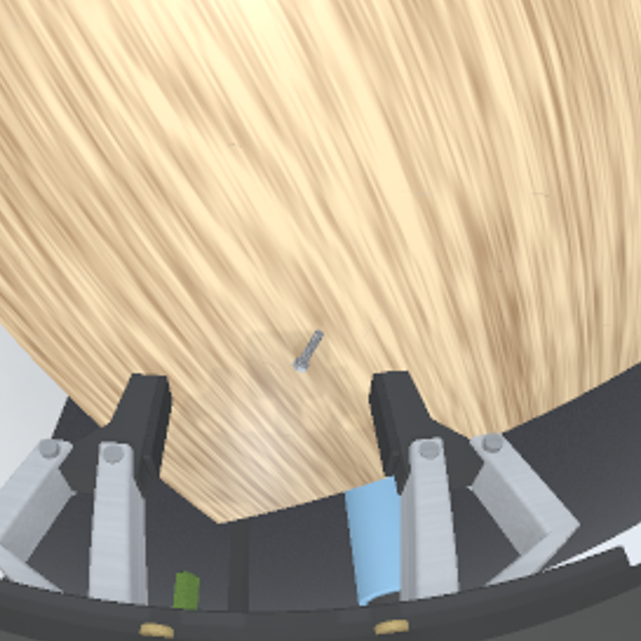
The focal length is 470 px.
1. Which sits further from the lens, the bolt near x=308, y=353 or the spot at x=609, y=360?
the spot at x=609, y=360
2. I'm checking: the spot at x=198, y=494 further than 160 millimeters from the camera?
yes
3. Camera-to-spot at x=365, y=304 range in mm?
approx. 233 millimeters
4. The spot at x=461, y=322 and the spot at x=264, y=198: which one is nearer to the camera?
the spot at x=264, y=198
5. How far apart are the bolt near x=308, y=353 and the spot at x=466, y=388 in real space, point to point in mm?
approx. 108 millimeters
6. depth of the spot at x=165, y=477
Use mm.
approx. 315 millimeters
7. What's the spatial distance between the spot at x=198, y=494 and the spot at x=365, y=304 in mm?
approx. 205 millimeters
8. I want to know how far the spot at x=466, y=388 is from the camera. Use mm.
approx. 282 millimeters
